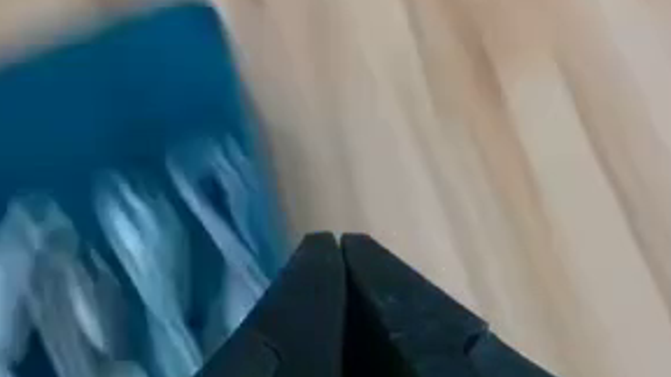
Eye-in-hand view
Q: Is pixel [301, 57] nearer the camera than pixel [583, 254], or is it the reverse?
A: pixel [583, 254]
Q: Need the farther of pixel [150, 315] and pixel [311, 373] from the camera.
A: pixel [150, 315]
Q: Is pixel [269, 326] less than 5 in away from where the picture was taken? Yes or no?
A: yes
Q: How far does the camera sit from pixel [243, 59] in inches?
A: 13.1
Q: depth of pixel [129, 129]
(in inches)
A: 12.0
